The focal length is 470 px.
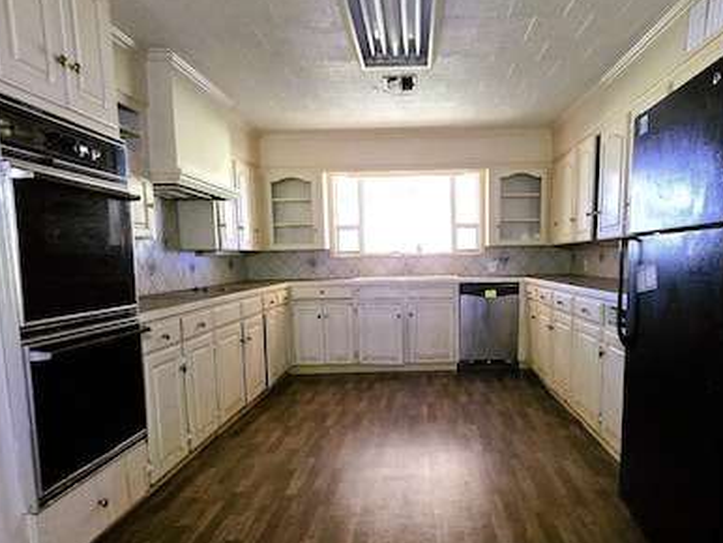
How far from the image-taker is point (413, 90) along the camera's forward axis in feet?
13.0

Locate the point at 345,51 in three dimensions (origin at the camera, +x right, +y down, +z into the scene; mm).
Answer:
(-65, -1394, 3241)

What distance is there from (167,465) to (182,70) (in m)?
2.56

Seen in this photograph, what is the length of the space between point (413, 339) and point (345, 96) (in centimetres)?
236

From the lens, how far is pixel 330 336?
4.92 metres

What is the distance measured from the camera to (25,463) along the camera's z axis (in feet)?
5.51

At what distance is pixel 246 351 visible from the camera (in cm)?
375

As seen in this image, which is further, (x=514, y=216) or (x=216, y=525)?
(x=514, y=216)

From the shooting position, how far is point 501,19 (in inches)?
108

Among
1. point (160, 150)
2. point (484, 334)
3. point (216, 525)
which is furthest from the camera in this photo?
point (484, 334)

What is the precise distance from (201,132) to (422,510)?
3.04m

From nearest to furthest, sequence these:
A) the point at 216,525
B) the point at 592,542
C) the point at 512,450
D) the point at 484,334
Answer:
1. the point at 592,542
2. the point at 216,525
3. the point at 512,450
4. the point at 484,334

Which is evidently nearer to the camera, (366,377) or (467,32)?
(467,32)

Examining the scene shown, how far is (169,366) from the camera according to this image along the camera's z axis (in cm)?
265

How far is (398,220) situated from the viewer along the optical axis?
5.54 metres

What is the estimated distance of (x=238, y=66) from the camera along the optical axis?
3.53m

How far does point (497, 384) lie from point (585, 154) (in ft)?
7.09

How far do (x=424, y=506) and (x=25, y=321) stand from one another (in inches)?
68.2

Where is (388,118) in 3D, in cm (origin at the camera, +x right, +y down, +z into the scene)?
(31, -146, 479)

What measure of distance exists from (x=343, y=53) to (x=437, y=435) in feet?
8.47

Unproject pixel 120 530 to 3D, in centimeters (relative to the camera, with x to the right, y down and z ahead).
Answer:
(-103, 115, 211)

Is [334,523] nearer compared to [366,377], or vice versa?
[334,523]

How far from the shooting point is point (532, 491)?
217 cm
